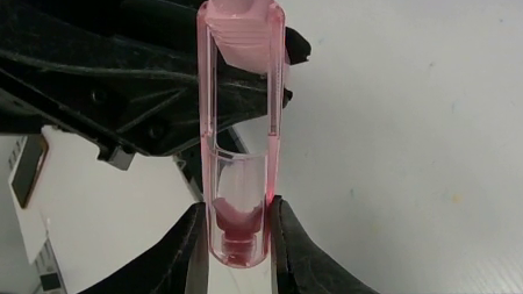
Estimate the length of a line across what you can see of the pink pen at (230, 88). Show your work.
Physical span: about 2.8 cm
Edge pixels: (200, 90), (282, 86)
Apparent span = sqrt((282 - 200)^2 + (90 - 86)^2) = 82 px
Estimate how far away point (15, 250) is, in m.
1.039
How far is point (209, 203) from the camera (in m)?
0.143
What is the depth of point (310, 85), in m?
0.410
